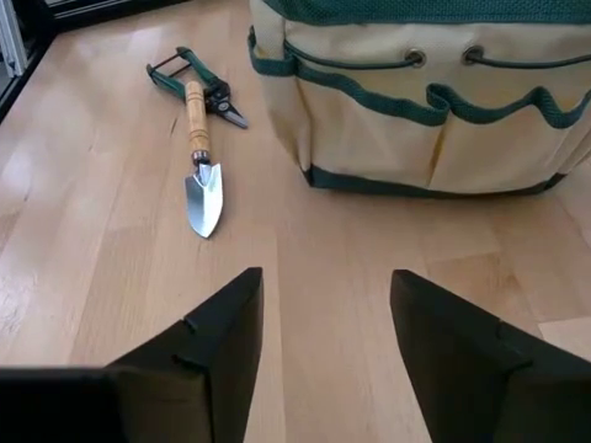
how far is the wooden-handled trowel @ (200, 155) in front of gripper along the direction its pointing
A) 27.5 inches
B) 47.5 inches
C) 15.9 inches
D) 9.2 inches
D) 9.2 inches
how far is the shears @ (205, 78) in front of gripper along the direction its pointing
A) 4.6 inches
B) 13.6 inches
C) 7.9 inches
B) 13.6 inches
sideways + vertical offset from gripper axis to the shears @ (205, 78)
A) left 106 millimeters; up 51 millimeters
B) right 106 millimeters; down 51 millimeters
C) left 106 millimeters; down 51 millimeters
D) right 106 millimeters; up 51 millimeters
A) left 106 millimeters; up 51 millimeters
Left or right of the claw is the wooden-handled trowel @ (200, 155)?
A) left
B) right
A) left
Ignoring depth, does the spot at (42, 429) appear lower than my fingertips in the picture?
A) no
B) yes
B) yes
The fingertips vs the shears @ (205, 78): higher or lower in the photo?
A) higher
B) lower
B) lower
